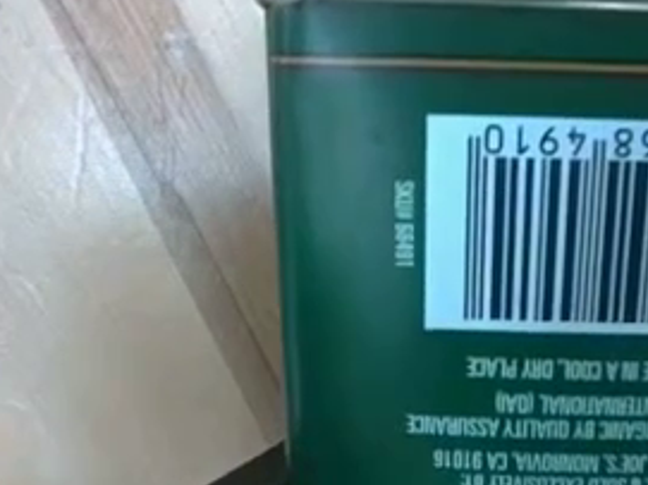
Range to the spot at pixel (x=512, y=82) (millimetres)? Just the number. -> 62
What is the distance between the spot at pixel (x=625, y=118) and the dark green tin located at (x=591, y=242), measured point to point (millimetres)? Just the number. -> 11
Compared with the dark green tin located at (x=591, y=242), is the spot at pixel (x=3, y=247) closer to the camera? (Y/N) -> N.
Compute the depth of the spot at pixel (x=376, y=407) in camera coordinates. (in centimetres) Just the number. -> 7.2
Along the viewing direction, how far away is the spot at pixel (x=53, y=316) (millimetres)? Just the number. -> 108
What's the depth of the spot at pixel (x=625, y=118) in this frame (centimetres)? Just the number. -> 6.1
